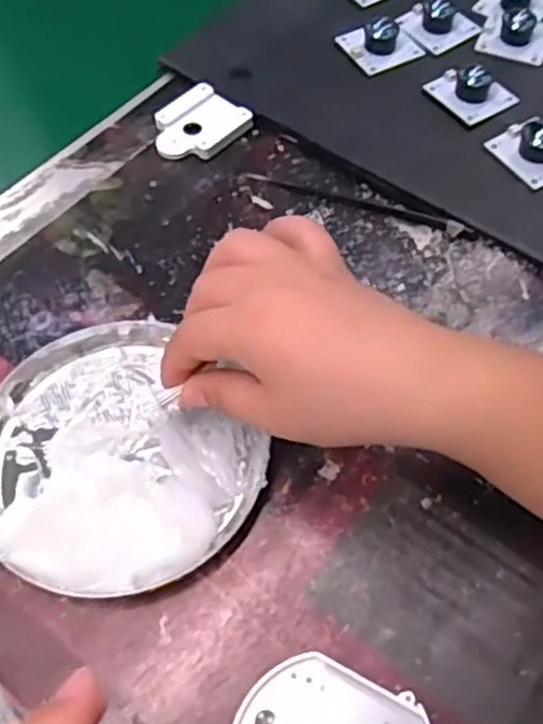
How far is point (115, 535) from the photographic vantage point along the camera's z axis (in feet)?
1.000

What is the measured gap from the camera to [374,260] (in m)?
0.398

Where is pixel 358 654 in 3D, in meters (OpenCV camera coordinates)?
(0.035, 0.117, 0.295)

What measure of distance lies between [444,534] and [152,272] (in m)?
0.201

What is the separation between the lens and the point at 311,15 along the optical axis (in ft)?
1.620

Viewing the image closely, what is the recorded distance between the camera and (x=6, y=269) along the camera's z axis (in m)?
0.405

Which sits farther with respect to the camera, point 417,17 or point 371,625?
point 417,17

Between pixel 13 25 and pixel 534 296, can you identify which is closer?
pixel 534 296

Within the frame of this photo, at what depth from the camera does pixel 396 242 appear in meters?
0.404

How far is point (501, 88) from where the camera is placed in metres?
0.451

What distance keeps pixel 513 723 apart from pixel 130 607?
0.157 meters

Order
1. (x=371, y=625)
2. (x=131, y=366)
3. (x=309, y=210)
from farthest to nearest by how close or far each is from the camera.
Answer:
(x=309, y=210), (x=131, y=366), (x=371, y=625)

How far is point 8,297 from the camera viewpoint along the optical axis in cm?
39.4

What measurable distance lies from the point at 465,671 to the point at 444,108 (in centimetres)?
32.1

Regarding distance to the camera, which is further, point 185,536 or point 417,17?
point 417,17

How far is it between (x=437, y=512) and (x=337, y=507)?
44mm

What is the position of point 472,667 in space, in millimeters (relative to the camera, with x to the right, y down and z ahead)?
(80, 121, 289)

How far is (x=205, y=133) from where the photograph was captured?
1.456 feet

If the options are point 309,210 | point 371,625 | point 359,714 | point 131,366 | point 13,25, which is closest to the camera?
point 359,714

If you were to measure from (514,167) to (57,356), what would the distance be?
0.271 m

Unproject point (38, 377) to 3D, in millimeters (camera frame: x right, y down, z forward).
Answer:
(-112, 7, 366)

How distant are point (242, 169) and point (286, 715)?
0.979 feet

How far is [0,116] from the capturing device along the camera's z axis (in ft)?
3.092
